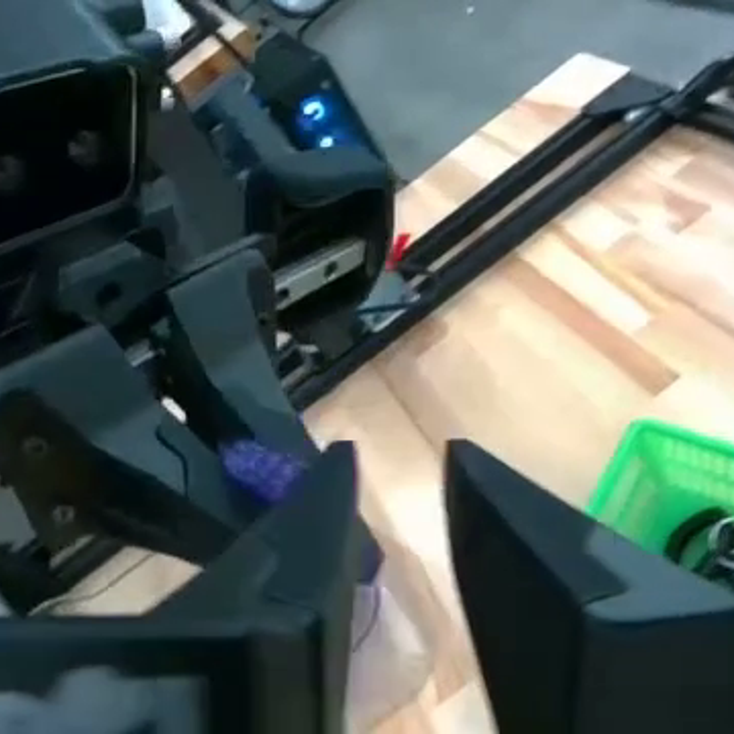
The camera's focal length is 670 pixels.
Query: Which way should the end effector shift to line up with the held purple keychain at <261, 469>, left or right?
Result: left
